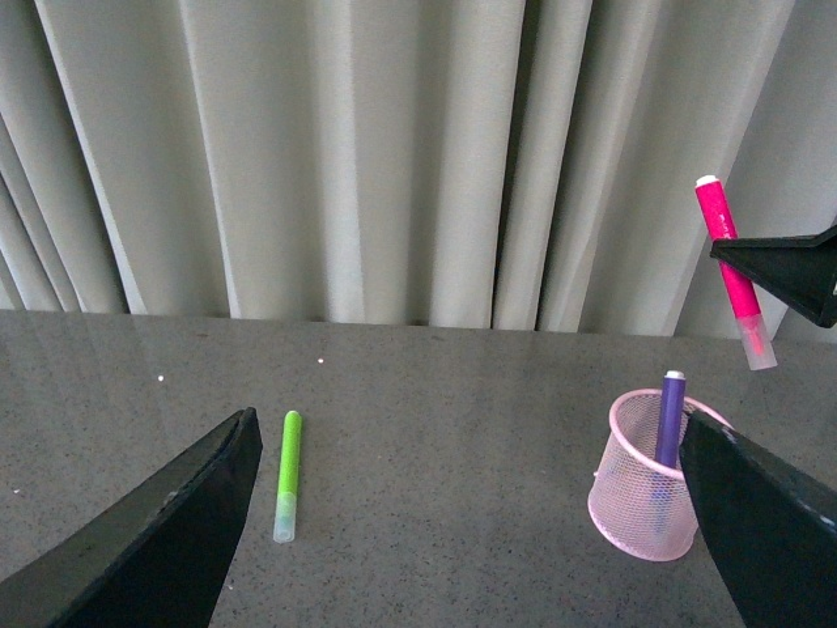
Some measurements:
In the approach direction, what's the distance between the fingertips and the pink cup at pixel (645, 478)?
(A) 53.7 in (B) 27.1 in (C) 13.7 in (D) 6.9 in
D

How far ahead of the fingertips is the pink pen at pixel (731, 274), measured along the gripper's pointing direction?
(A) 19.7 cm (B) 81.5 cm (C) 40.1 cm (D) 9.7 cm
A

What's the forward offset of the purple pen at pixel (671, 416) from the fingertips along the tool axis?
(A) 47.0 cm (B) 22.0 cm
B

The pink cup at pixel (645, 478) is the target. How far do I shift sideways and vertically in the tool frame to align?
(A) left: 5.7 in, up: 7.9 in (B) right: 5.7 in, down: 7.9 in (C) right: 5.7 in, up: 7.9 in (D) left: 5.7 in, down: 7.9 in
B

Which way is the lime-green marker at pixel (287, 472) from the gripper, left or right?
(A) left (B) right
A

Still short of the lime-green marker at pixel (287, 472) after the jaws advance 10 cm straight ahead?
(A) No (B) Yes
B

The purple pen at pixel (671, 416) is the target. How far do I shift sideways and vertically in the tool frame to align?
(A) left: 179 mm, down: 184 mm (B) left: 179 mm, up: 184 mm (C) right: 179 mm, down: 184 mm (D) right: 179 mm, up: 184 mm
C

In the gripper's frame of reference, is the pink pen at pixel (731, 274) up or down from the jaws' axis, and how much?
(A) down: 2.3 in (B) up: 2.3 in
A

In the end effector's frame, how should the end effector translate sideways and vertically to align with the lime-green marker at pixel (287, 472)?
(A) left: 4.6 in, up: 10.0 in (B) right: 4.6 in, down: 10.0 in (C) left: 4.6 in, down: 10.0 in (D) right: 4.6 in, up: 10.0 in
C

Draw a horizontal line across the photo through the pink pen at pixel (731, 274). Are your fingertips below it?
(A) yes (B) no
A

